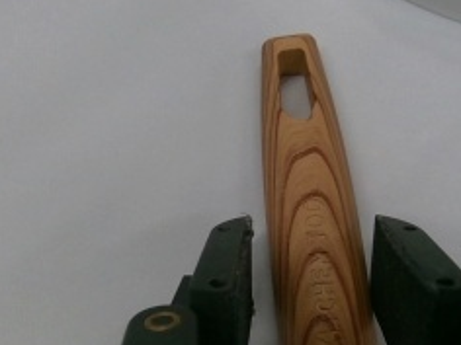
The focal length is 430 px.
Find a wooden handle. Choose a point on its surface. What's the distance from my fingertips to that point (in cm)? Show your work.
Where the fingertips would meet: at (305, 256), depth: about 11.4 cm
Wooden handle: at (319, 271), depth: about 10.4 cm
Forward = object depth - fingertip depth = 10.4 - 11.4 = -1.0 cm
Right of the fingertips: about 0.3 cm
Down from the fingertips: about 0.3 cm
Total distance = sqrt(forward^2 + right^2 + down^2) = sqrt((-1.0)^2 + 0.3^2 + 0.3^2) = 1.1 cm
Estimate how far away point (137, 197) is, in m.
0.125
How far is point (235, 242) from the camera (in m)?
0.087
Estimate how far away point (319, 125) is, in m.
0.116
